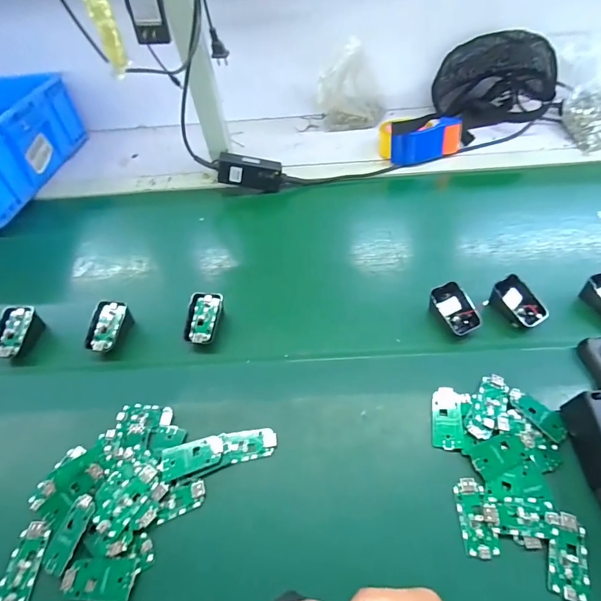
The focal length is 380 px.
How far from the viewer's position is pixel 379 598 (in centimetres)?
25.0

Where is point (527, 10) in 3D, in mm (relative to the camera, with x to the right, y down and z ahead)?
(633, -807, 992)

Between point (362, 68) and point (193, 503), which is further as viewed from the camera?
point (362, 68)

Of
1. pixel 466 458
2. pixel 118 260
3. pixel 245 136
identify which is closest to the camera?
pixel 466 458

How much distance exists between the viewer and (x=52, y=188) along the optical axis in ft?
2.661

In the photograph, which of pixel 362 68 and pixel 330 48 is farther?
pixel 330 48

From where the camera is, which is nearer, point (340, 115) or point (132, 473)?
point (132, 473)

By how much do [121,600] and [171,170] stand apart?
71.8cm

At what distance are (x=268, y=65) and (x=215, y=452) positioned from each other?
93.6cm

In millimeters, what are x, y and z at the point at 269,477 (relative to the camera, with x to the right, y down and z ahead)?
(-31, 184, 410)

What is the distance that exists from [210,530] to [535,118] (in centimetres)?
96.9

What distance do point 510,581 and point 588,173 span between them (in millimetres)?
790

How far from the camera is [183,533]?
38.9 cm

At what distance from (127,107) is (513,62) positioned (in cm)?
89.9

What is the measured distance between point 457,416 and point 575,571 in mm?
154

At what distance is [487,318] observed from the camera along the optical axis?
1.657 ft

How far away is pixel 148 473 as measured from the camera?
41.0 cm

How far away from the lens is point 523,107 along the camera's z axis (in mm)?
820

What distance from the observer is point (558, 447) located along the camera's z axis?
1.280ft

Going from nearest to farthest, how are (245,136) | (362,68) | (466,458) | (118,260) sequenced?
(466,458)
(118,260)
(362,68)
(245,136)

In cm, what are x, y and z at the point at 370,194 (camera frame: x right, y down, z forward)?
(14.7, -22.3, 78.0)

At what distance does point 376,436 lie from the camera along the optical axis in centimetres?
41.9

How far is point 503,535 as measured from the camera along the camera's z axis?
0.355m
